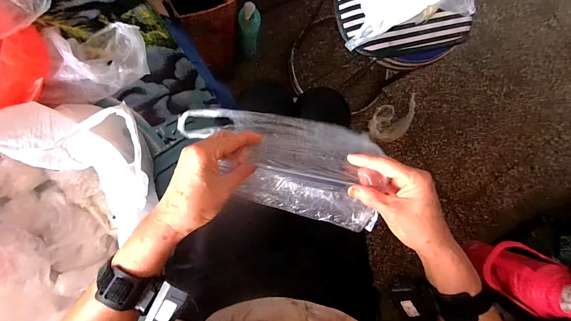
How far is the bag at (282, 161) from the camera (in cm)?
39.6
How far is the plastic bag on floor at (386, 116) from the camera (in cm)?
111.8
